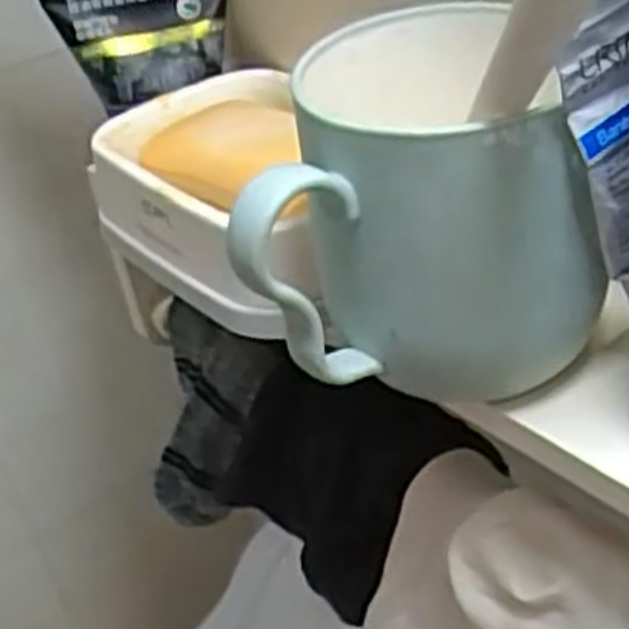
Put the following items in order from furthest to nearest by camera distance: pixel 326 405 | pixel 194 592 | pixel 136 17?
pixel 194 592
pixel 136 17
pixel 326 405

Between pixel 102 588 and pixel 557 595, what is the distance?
493 mm

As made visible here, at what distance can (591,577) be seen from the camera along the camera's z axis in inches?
11.89

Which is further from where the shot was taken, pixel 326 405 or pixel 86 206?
pixel 86 206

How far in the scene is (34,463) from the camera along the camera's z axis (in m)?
0.668

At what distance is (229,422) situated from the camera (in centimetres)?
43.5

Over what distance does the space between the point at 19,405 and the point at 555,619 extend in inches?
16.58

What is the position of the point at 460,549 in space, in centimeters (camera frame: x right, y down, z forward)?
(4.8, 7.7, 33.2)

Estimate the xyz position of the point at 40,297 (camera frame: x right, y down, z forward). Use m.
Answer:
(-0.158, -0.010, 0.614)

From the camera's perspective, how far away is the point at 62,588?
715mm

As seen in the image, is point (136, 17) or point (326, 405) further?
point (136, 17)

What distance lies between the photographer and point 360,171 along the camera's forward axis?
9.60 inches

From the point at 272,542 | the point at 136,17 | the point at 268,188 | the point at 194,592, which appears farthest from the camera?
the point at 194,592

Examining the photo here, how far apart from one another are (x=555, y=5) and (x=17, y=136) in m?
0.429

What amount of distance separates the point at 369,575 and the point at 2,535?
365mm

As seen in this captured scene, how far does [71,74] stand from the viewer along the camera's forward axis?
56.5 centimetres

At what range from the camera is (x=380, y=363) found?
0.915 feet

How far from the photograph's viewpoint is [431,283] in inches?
9.93

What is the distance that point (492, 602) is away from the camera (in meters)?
0.323

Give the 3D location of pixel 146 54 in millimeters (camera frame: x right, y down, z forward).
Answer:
(-67, -105, 424)

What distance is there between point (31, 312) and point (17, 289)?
0.062ft

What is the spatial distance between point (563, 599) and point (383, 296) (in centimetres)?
11.6
